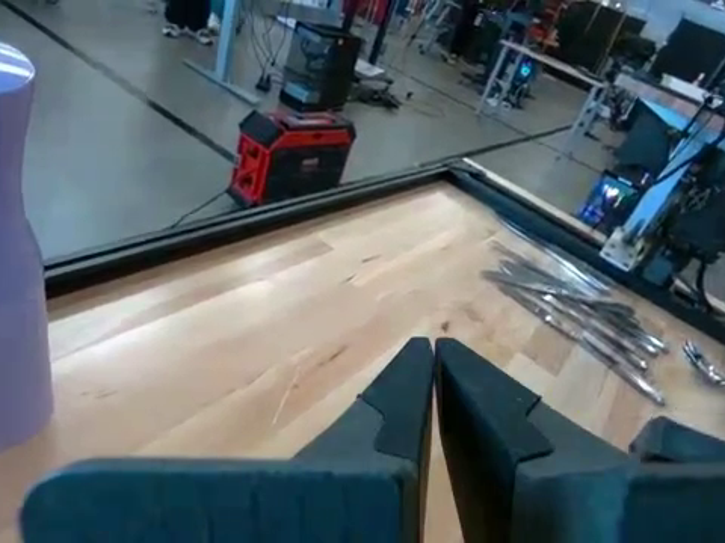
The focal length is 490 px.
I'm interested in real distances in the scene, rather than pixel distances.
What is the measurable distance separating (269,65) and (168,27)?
0.940 metres

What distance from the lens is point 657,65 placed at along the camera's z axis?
4.080 metres

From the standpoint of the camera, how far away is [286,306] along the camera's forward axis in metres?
0.448

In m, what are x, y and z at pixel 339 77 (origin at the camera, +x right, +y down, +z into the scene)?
(-0.160, -1.375, 3.485)

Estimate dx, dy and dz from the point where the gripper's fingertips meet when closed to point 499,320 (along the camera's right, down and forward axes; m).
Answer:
(0.135, 0.034, 0.424)

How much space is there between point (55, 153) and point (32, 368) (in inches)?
86.51

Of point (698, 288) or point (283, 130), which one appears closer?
point (698, 288)

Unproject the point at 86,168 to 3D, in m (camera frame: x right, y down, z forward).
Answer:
(-1.126, -0.424, 2.061)

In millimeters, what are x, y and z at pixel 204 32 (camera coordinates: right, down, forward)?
(-1222, -1864, 3874)

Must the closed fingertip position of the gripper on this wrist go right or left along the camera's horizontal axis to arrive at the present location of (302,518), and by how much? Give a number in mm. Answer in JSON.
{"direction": "left", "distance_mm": 21}

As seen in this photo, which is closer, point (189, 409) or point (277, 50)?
point (189, 409)

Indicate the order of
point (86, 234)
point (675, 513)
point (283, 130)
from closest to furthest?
point (675, 513) < point (86, 234) < point (283, 130)

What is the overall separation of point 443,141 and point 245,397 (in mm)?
3591

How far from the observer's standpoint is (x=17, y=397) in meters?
0.265

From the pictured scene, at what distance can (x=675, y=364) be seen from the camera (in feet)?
1.863

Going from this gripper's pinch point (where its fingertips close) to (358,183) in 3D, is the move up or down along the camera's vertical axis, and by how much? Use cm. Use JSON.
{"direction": "up", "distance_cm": 14.3}

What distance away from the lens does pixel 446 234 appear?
26.43 inches

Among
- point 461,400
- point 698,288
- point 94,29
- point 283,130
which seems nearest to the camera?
point 461,400

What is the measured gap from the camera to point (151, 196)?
2.034 meters

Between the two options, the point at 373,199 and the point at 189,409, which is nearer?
the point at 189,409

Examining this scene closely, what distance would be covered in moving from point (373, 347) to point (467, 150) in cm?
351.3

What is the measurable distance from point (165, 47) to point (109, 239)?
2.635 m

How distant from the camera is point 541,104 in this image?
5182 mm

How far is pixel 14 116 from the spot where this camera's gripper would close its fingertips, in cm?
18.2

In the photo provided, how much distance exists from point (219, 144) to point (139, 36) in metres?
1.831

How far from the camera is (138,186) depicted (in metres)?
2.068

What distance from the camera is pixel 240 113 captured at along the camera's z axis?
309.7cm
